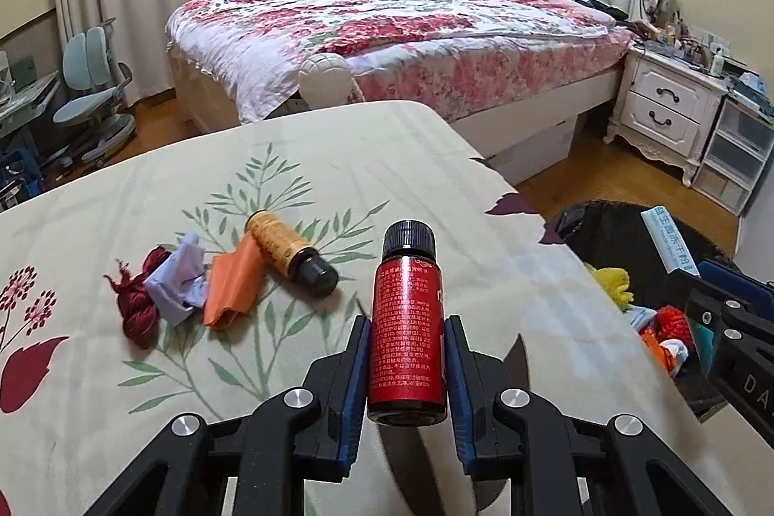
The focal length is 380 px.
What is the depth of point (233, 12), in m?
1.213
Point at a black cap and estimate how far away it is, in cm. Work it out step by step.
Position in the image: (409, 237)
Endpoints: (383, 239), (434, 241)
Size in the image = √((434 − 383)² + (241 − 239)²) = 51 px
Physical size ≈ 1.8 cm
Distance = focal length × physical size ÷ size in the image = 380 × 1.8 ÷ 51 = 13.4 cm
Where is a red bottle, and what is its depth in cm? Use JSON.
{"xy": [406, 393], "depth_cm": 9.3}
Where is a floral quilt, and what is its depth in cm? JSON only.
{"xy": [463, 51], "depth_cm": 78.1}
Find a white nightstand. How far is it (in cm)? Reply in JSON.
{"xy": [668, 106], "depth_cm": 138.7}
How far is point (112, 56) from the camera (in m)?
1.605
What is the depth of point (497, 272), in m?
0.222
